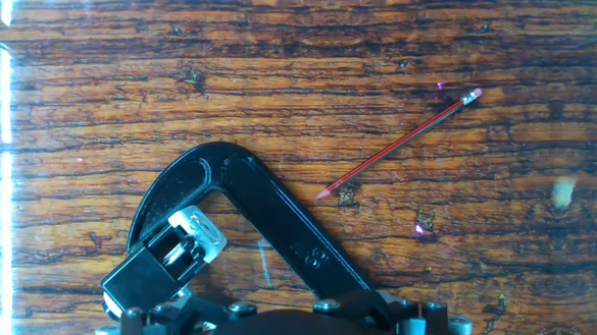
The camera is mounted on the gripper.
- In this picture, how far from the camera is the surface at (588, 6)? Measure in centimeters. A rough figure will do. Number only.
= 44
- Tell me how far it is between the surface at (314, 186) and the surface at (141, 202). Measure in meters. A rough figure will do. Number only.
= 0.16
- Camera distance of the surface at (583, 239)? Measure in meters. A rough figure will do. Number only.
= 0.44
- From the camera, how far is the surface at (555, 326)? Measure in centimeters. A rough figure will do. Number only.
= 44
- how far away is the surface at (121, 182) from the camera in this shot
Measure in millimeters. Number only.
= 422
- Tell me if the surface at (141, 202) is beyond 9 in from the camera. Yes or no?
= yes
